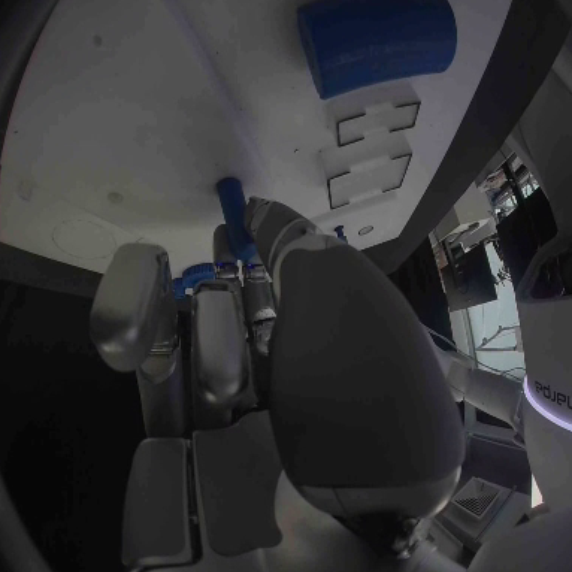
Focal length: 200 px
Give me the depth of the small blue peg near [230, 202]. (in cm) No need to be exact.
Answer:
The camera is 11 cm from the small blue peg near [230, 202].
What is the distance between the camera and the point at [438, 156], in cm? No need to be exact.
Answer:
Estimated at 15 cm.
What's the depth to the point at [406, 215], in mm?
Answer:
The point at [406, 215] sits about 260 mm away.
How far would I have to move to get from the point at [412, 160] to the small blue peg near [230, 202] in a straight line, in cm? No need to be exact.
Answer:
My estimate is 16 cm.
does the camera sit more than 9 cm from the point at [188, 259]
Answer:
Yes.
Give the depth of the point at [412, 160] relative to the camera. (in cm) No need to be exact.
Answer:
Roughly 15 cm.
